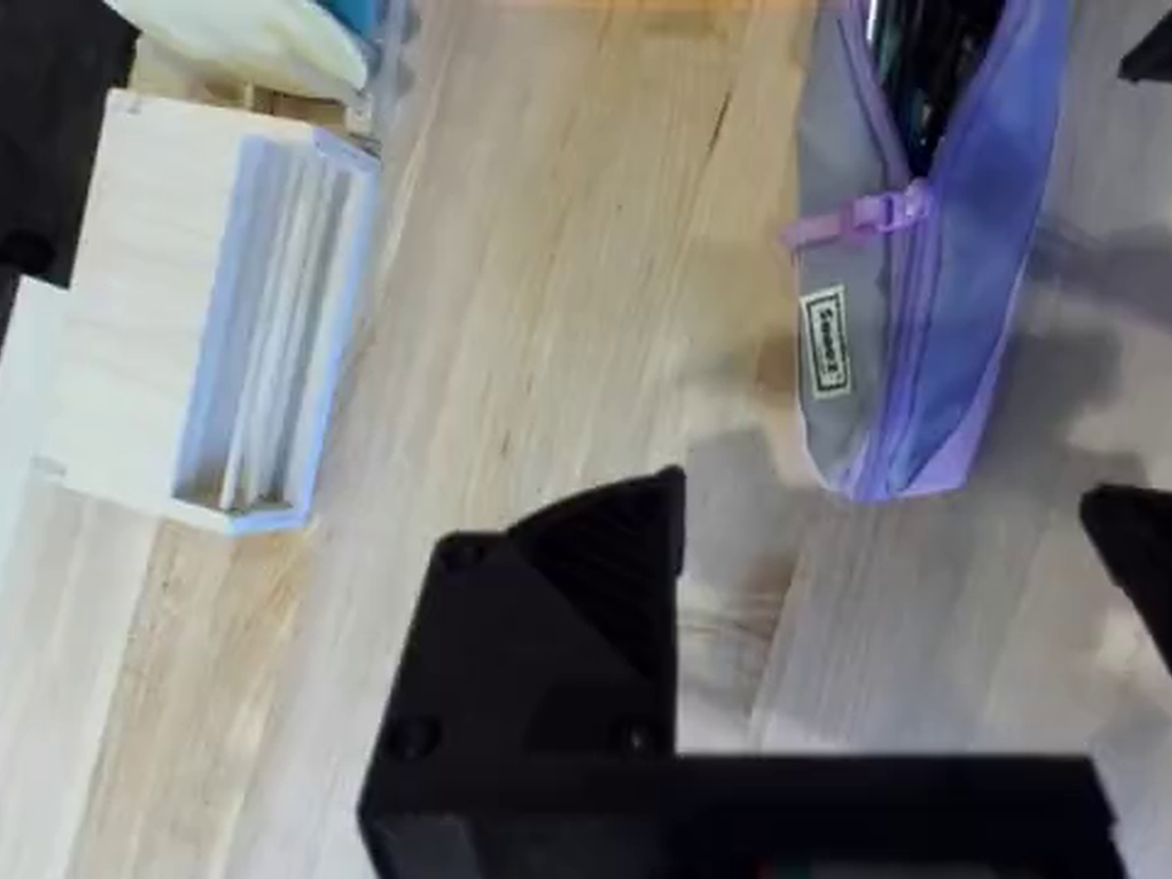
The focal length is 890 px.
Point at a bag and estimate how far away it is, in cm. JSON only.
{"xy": [914, 245], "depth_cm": 28.9}
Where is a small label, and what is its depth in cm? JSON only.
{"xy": [821, 303], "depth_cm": 33.3}
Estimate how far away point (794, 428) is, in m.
0.390
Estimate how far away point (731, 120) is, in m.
0.397
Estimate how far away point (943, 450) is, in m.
0.339
